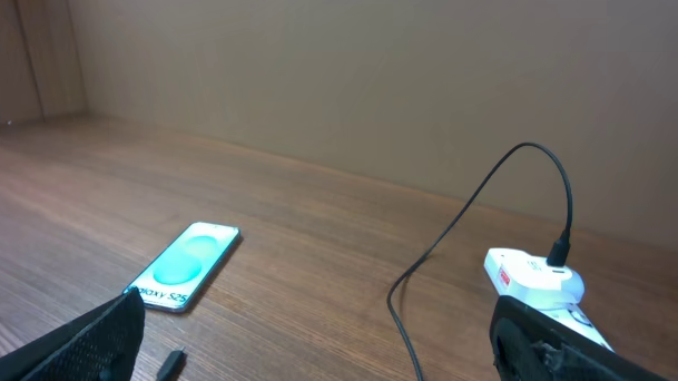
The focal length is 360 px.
Query: How far is the phone from me, looking through this camera in cm?
Result: 36.7 cm
Query: Is the phone left or right of the gripper, and by how much in cm?
Result: 15.3 cm to the left
